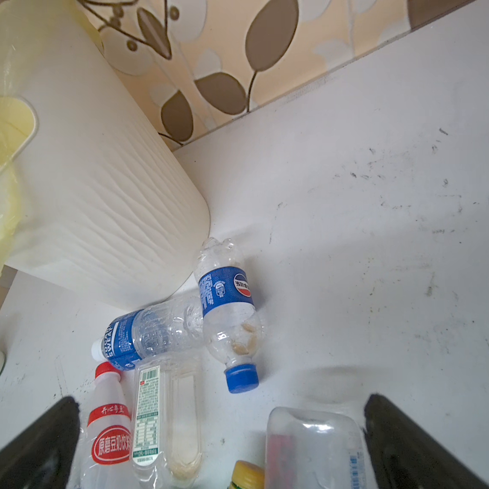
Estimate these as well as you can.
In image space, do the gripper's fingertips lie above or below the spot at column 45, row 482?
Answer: above
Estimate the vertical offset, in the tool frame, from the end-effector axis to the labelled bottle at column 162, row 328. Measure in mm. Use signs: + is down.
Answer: 122
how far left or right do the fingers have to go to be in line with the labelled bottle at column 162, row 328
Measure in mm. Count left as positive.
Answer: 63
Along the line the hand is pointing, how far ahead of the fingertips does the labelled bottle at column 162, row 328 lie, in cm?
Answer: 18.2
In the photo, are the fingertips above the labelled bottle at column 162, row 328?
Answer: no
